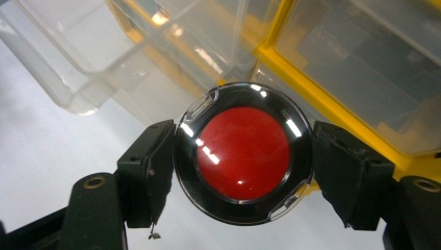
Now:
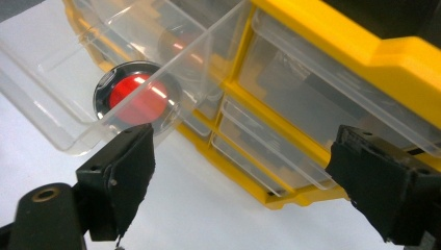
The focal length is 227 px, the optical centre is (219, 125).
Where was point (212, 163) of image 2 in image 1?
hidden
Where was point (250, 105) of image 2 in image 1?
[286, 76]
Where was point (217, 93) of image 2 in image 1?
[250, 61]
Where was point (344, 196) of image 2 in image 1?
hidden
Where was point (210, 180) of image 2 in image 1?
hidden
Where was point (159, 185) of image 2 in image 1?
hidden
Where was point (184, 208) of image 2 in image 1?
hidden
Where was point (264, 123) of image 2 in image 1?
[301, 97]
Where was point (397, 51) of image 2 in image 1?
out of view
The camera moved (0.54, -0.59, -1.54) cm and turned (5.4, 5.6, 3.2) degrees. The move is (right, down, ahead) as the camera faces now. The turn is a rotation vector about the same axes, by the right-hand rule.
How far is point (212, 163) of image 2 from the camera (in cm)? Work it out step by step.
In image 1: hidden, so can't triangulate
Depth by eye ≈ 37.6 cm
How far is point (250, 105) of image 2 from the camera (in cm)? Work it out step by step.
In image 1: (286, 76)
Lens distortion: small
Corrected for the turn = (286, 76) rotated by (-5.4, -5.6, -3.2) degrees = (259, 96)
Shift in x = 259 - 250 = 9 px, too small to triangulate
Depth by eye ≈ 18.8 cm
